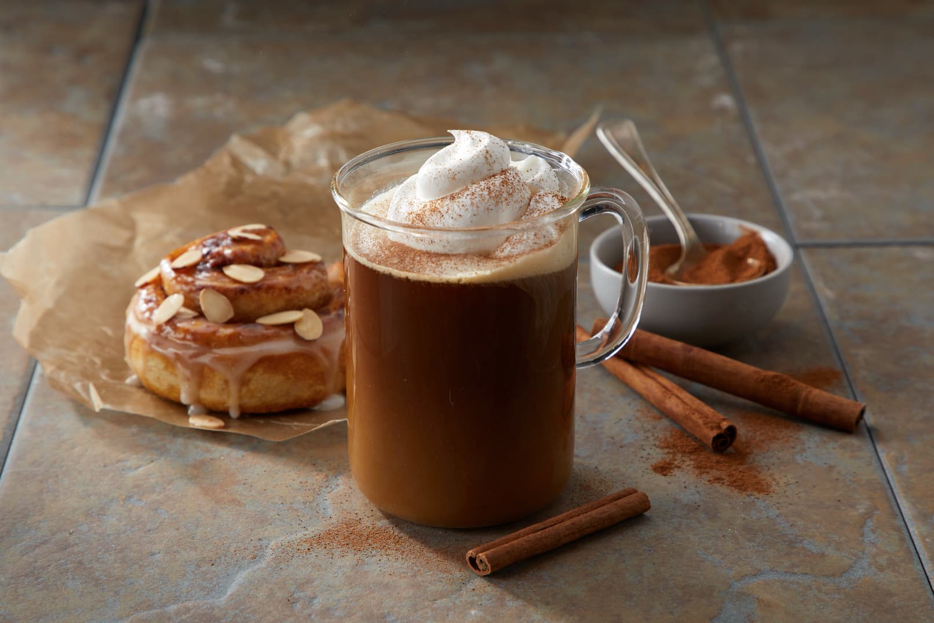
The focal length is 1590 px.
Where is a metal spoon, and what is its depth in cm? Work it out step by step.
Pixel: (655, 188)
Endpoints: (612, 120), (688, 285)
Size in the image = √((688 − 612)² + (285 − 120)²) = 182 px
True size ≈ 7.8 cm
Depth = focal length × true size / size in the image = 1590 × 7.8 / 182 = 68.1 cm
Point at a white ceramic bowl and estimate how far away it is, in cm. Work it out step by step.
Pixel: (697, 300)
Endpoints: (590, 276), (787, 294)
Size in the image = √((787 − 590)² + (294 − 276)²) = 198 px
True size ≈ 8.1 cm
Depth = focal length × true size / size in the image = 1590 × 8.1 / 198 = 65.0 cm
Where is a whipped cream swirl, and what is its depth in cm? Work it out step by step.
Pixel: (473, 193)
Endpoints: (389, 218), (553, 171)
Size in the image = √((553 − 389)² + (218 − 171)²) = 171 px
True size ≈ 5.6 cm
Depth = focal length × true size / size in the image = 1590 × 5.6 / 171 = 52.1 cm
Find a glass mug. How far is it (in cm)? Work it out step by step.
Pixel: (469, 345)
Endpoints: (449, 524), (508, 143)
Size in the image = √((508 − 449)² + (524 − 143)²) = 386 px
True size ≈ 13.1 cm
Depth = focal length × true size / size in the image = 1590 × 13.1 / 386 = 54.0 cm
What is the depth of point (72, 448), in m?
0.61
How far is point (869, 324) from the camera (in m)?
0.69
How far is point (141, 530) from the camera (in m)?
0.56
